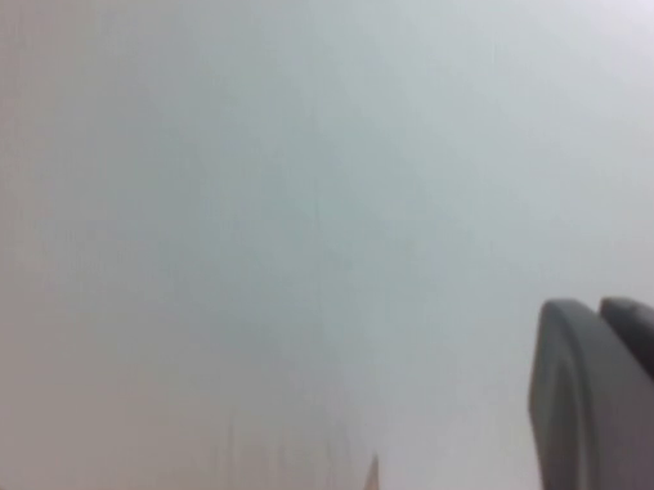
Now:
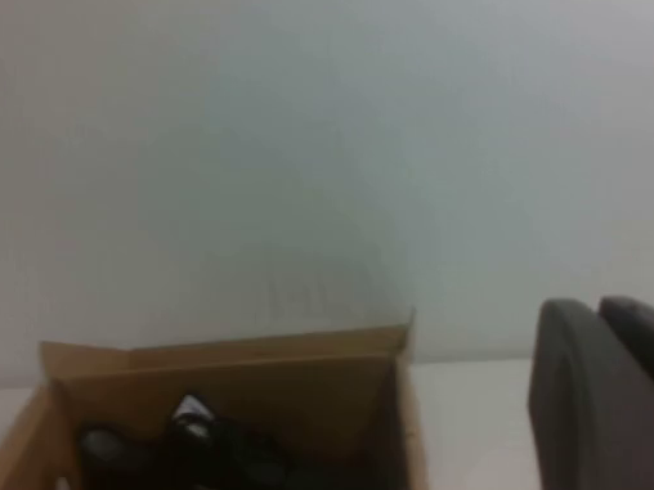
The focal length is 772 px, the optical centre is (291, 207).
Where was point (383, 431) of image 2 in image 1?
out of view
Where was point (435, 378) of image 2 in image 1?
out of view
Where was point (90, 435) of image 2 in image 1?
out of view
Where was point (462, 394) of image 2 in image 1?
out of view
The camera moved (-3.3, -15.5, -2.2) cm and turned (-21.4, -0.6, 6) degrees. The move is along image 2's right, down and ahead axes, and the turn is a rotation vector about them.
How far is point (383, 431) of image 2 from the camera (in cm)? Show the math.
Same point in image 1: out of view, so can't triangulate
Estimated depth ≈ 66.6 cm
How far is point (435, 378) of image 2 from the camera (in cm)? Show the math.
Same point in image 1: out of view, so can't triangulate
Estimated depth ≈ 81.8 cm
